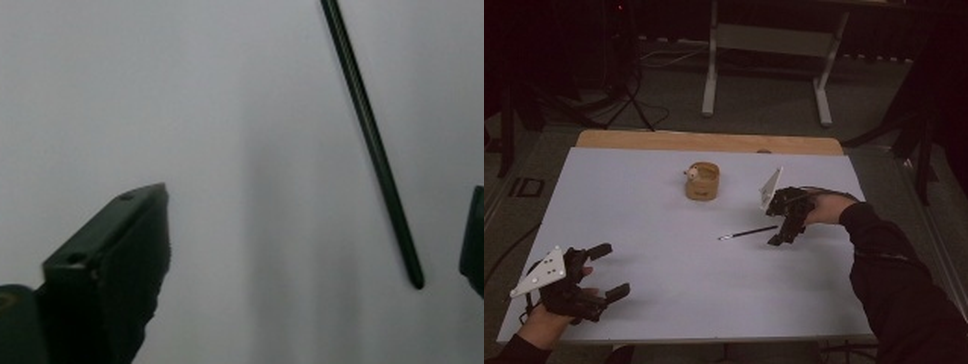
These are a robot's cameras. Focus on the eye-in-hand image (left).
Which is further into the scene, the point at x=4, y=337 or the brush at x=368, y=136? brush at x=368, y=136
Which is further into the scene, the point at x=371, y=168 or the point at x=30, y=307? point at x=371, y=168
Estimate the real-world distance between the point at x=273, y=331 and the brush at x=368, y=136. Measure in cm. 8.3
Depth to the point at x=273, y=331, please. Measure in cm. 15.5
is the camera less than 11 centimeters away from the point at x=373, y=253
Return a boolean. false
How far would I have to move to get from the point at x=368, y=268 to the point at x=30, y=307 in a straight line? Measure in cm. 12.0
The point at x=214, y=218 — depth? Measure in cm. 15.7
